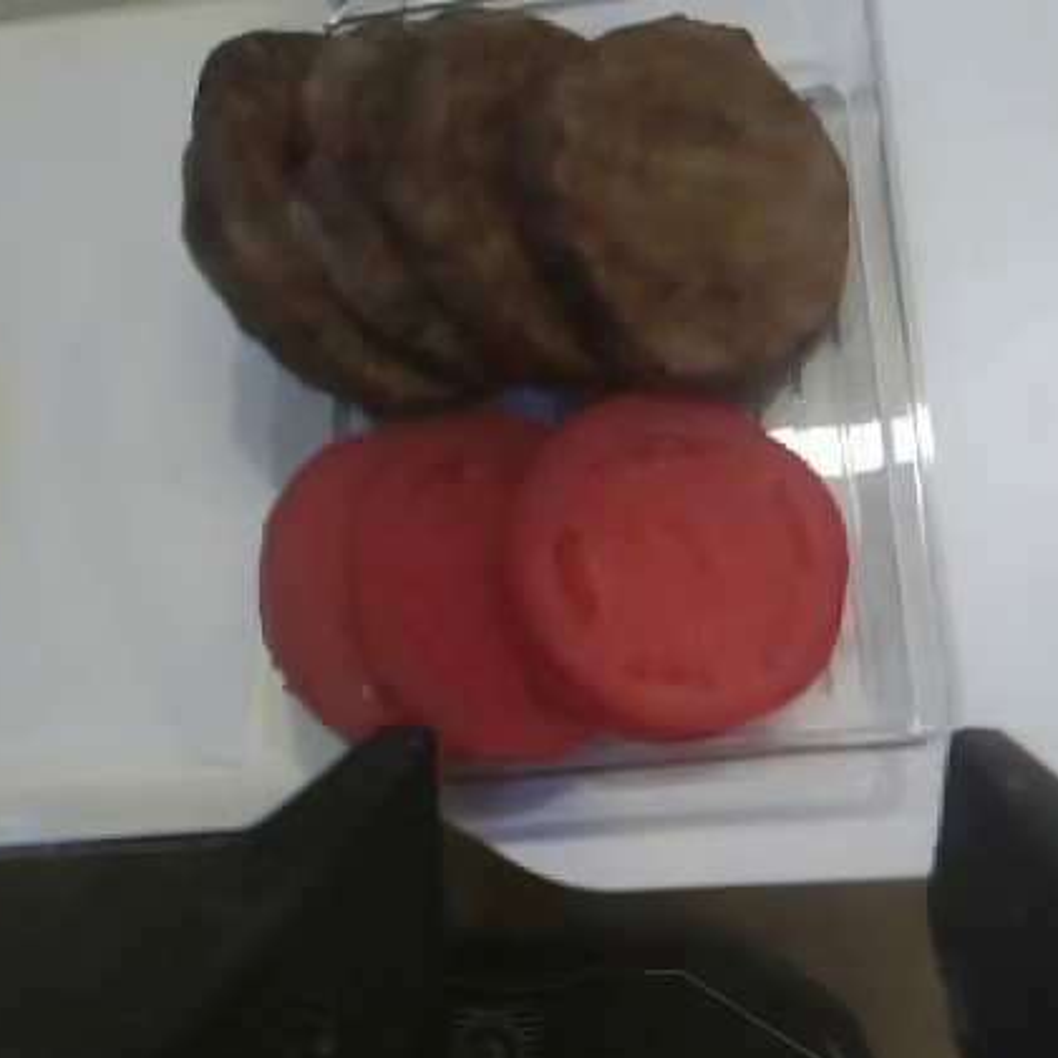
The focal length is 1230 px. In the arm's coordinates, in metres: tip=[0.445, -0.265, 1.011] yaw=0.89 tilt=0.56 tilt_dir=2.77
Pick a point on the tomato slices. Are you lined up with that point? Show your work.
Tomato slices: at (563, 588)
Where the gripper would land: (825, 783)
Gap right in the image: about -0.054 m
Gap up in the image: about 0.043 m
Image right, in the arm's axes = (cos(yaw), sin(yaw)) = (cos(0.89), sin(0.89)) = (0.629, 0.777)
Image up, in the arm's axes = (-sin(yaw), cos(yaw)) = (-0.777, 0.629)
Move = gap right * image right + gap up * image up = -0.054 * (0.629, 0.777) + 0.043 * (-0.777, 0.629) = (-0.067, -0.015) m
New position = tip + move = (0.445, -0.265) + (-0.067, -0.015) = (0.378, -0.280) m
Length of the move = sqrt((-0.067)^2 + (-0.015)^2) = 0.069 m
Lined up (within 0.02 m)? 0.069 >= 0.02, so no
